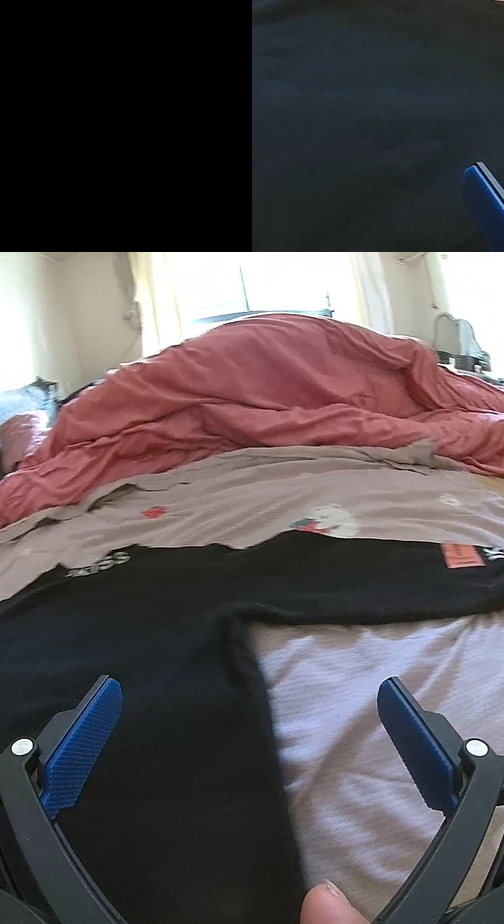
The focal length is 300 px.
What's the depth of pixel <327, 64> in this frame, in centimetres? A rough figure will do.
~26 cm
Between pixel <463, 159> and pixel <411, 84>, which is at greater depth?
pixel <411, 84>
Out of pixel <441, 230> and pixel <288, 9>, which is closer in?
pixel <441, 230>
